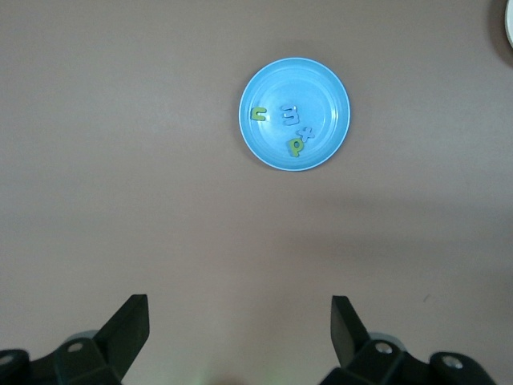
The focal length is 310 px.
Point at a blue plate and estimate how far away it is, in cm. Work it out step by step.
Position in the image: (294, 112)
Opposite edges: (294, 58), (294, 170)
Span in pixels = 170 - 58 = 112 px
Physical span: about 19.8 cm
Distance from the camera = focal length * physical span / span in pixels = 310 * 19.8 / 112 = 54.8 cm
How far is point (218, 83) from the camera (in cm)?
57.7
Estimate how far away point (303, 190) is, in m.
0.602
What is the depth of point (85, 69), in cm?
58.0
